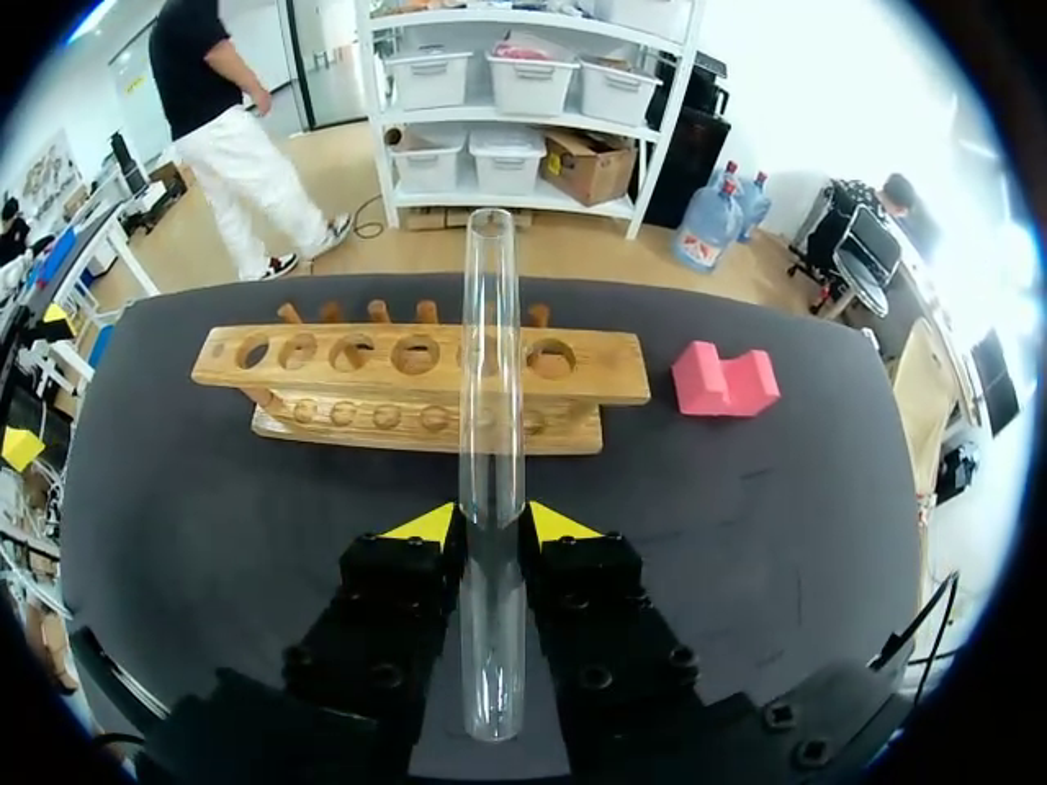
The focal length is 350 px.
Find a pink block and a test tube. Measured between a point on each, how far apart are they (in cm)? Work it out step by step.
Pink block: at (714, 388), depth ≈ 20.5 cm
Test tube: at (493, 596), depth ≈ 9.2 cm
Difference across the image ≈ 16.0 cm
Depth difference = 20.5 - 9.2 = 11.3 cm
Straight-line distance = sqrt(difference across the image^2 + depth difference^2) = sqrt(16.0^2 + 11.3^2) = 19.6 cm
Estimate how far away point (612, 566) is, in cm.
6.8
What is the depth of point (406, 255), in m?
1.387
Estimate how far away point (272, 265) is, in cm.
129.5
